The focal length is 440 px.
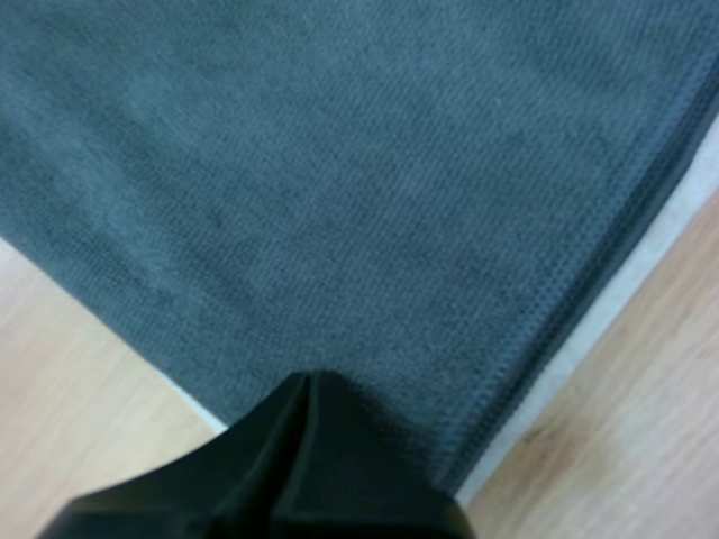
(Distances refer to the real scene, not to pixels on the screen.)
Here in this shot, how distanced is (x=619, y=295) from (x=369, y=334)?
0.066 meters

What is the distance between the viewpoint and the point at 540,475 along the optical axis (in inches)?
4.41

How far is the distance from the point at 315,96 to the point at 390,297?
62mm

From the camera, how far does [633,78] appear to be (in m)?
0.108

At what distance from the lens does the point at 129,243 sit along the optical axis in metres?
0.132

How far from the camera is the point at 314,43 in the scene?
0.415 ft

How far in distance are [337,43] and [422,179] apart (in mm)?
49

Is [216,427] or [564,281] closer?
[564,281]

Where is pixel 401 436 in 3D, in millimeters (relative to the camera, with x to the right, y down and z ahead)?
(9, 41, 108)

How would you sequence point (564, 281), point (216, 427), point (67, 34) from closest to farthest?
point (564, 281) < point (216, 427) < point (67, 34)

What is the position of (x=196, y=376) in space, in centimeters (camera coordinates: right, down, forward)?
(-4.8, 3.0, 12.4)

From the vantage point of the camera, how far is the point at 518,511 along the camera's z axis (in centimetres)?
11.2

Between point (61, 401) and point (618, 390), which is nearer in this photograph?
point (618, 390)

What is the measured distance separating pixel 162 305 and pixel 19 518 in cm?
9.1

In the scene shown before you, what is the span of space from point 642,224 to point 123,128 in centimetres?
15.4

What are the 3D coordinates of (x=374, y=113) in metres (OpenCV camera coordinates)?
(0.003, -0.044, 0.120)

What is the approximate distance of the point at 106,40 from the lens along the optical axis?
14.3cm

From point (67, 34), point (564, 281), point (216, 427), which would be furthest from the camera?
point (67, 34)

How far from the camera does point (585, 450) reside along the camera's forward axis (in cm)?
11.1

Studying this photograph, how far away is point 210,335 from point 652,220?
4.84 inches

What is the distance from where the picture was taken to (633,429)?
10.9 cm

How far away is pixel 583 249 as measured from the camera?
0.104 meters

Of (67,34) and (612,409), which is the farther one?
(67,34)
